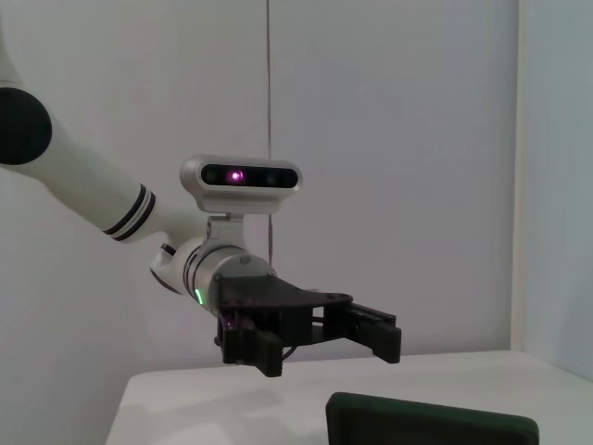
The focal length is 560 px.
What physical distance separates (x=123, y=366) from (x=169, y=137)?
0.981ft

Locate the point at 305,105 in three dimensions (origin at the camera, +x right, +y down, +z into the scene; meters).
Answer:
(0.003, -0.158, 0.745)

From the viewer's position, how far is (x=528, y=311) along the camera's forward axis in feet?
2.735

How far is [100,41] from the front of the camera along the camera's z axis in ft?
2.244

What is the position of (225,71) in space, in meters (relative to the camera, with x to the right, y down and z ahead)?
(-0.099, -0.194, 0.719)

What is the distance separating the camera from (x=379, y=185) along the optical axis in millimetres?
781

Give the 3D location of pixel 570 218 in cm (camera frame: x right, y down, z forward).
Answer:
(35.3, -0.7, 74.7)

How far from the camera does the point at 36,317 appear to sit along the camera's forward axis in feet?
2.290

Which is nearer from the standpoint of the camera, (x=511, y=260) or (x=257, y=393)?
(x=257, y=393)

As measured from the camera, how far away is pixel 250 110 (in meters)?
0.730

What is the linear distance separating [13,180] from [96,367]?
0.829 feet

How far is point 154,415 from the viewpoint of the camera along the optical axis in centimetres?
59.1

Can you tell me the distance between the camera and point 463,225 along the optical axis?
0.818 metres

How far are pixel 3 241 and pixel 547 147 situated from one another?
27.91 inches

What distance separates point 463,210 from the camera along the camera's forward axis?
0.815 meters

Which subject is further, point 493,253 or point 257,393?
point 493,253

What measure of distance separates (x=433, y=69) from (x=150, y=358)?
54.3 cm

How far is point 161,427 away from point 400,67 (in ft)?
1.771

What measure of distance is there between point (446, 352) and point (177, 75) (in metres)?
0.542

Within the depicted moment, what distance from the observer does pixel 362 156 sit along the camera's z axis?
77.1 cm
